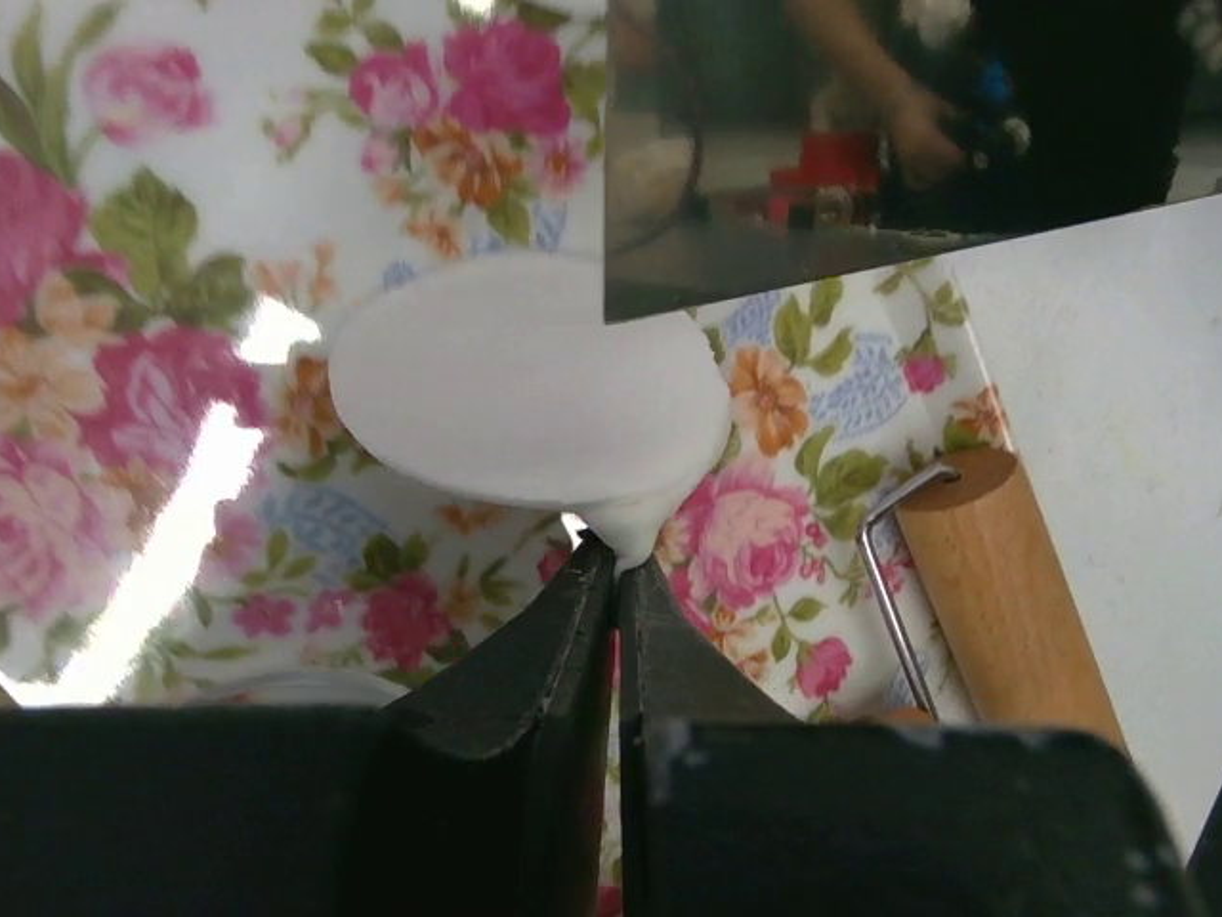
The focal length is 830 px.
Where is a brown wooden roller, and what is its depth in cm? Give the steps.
Pixel: (974, 530)
Edges: (945, 635), (1068, 589)
Apparent size = √((1068 − 945)² + (635 − 589)²) = 131 px
Physical size ≈ 3.1 cm
Depth = focal length × physical size ÷ apparent size = 830 × 3.1 ÷ 131 = 19.6 cm
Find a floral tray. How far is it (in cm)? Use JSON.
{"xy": [153, 176], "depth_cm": 14.1}
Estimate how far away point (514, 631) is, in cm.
10.1
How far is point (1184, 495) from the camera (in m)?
0.249
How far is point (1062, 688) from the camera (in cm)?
19.1
